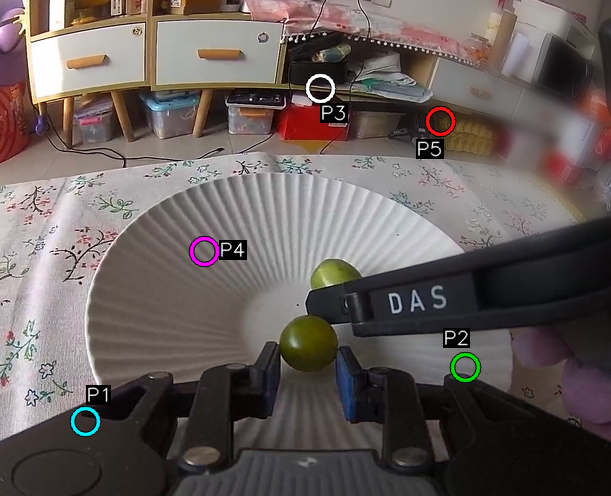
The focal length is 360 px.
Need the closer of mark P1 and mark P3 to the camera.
mark P1

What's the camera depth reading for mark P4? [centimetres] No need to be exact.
about 20 cm

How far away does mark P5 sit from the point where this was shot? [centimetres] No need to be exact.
about 127 cm

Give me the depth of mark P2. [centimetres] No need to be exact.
about 15 cm

